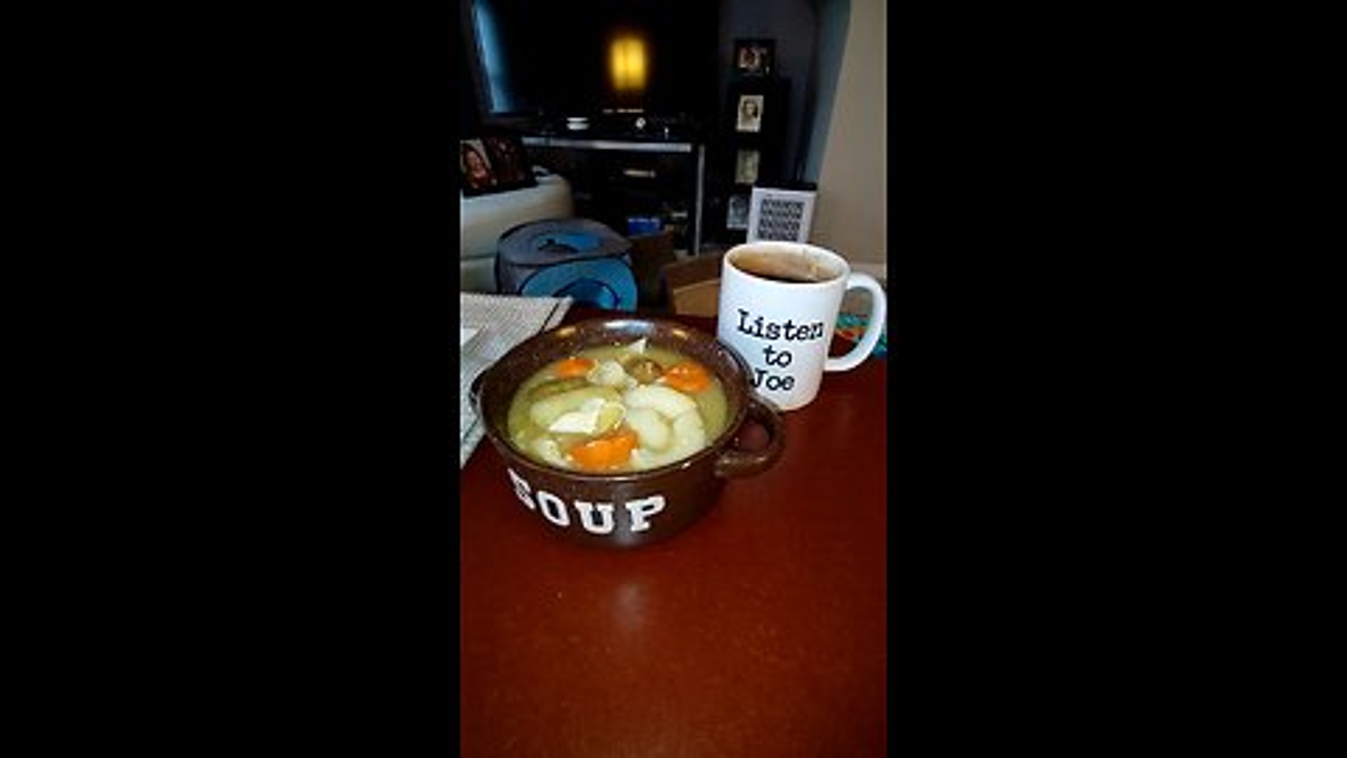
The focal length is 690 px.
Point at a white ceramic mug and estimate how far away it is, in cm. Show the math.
Location: (792, 315)
Endpoints: (761, 242), (818, 391)
Size in pixels = sqrt((818 - 761)^2 + (391 - 242)^2) = 160 px
Physical size ≈ 10.0 cm
Distance = focal length * physical size / size in pixels = 690 * 10.0 / 160 = 43.1 cm
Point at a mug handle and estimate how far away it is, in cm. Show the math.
Location: (868, 329)
Endpoints: (848, 369), (874, 279)
Size in pixels = sqrt((874 - 848)^2 + (369 - 279)^2) = 94 px
Physical size ≈ 6.4 cm
Distance = focal length * physical size / size in pixels = 690 * 6.4 / 94 = 47.0 cm
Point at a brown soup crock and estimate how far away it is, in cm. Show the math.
Location: (627, 489)
Endpoints: (486, 433), (781, 450)
Size in pixels = sqrt((781 - 486)^2 + (450 - 433)^2) = 295 px
Physical size ≈ 14.4 cm
Distance = focal length * physical size / size in pixels = 690 * 14.4 / 295 = 33.7 cm
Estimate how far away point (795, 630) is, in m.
0.32
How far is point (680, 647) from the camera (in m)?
0.31
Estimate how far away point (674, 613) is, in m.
0.33
